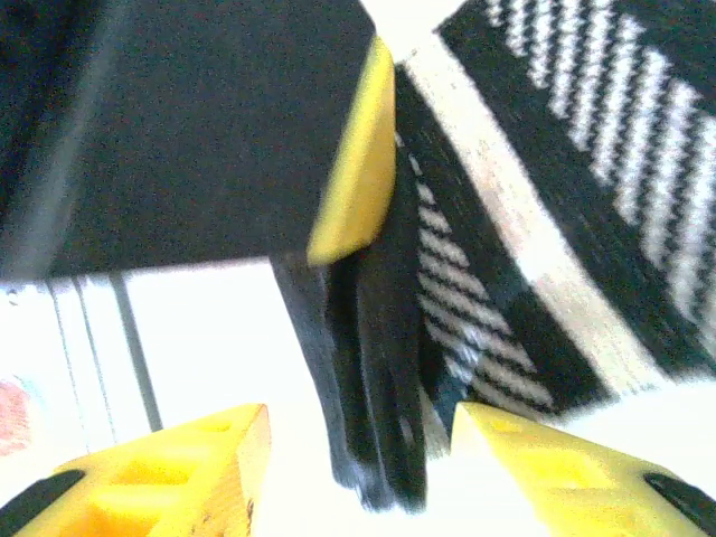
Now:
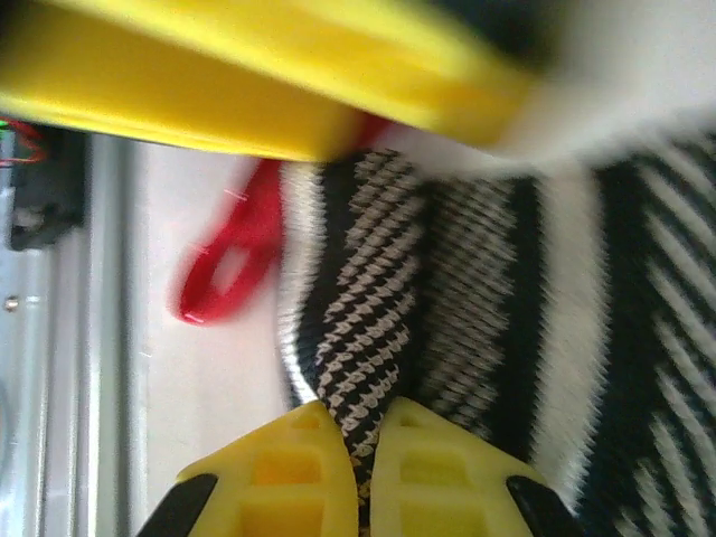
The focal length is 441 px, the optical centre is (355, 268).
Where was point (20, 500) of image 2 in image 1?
hidden
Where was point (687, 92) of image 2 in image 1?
out of view
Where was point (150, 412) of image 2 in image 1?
[156, 344]
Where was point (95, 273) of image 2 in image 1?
hidden
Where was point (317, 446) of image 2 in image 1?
moved
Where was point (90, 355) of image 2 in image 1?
[92, 317]
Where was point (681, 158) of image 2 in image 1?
out of view
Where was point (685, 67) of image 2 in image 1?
out of view
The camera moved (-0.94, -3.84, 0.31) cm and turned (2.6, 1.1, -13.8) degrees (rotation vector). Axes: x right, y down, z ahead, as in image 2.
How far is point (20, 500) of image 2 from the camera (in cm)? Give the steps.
Same point in image 1: hidden, so can't triangulate
Estimated depth ≈ 21.7 cm
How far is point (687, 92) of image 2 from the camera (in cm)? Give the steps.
Same point in image 1: out of view, so can't triangulate
Estimated depth ≈ 9.1 cm
